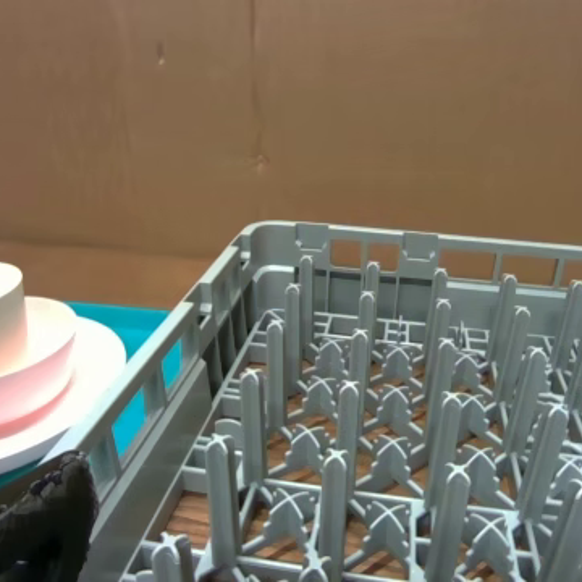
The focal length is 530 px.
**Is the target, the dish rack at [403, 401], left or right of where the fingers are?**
right

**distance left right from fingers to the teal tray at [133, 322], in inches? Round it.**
left: 8 inches

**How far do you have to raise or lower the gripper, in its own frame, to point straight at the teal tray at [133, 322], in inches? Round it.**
down: 6 inches

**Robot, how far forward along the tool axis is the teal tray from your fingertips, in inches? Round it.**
14 inches

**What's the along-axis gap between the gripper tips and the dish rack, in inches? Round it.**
9 inches

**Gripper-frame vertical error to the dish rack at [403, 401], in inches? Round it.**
down: 6 inches

